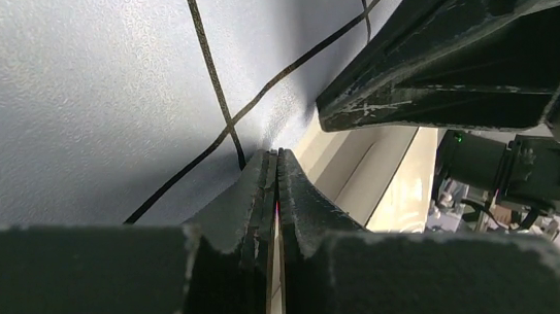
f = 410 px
Operator: Must the end effector translate rightward to align with the cloth seen at [69, 44]? Answer yes or no.
Robot: no
